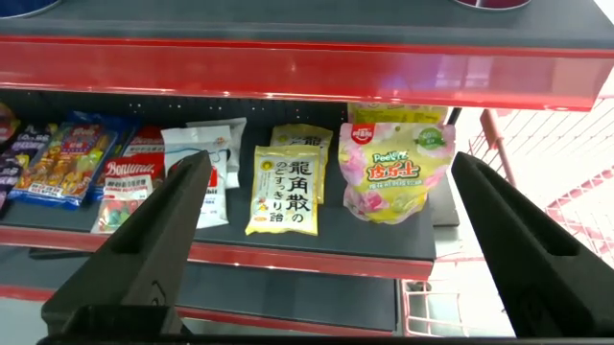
(1) From pixel (463, 57), how far is pixel (346, 47) in mm? Answer in a sentence.
Solution: The distance is about 80 mm.
(2) Looking at this photo, is pixel (394, 171) or pixel (337, 65) farther from where the picture was taken? Answer in a sentence.
Solution: Pixel (394, 171) is deeper.
(3) pixel (363, 206) further than 1000 mm from cam
(yes/no)
Solution: No
(4) From the camera's point of view, how much farther is pixel (380, 207) than pixel (346, 47) in mm? Tell me briefly.
Solution: Approximately 344 mm.
(5) Any idea how far pixel (394, 171) is from pixel (380, 207) in mm? Tell me briefly.
Solution: approx 87 mm
(6) camera distance: pixel (369, 149) less than pixel (463, 57)? (yes/no)
Solution: No
(7) distance from pixel (363, 206) to pixel (369, 149) in mm? Answer in a sentence.
Solution: That's roughly 125 mm.
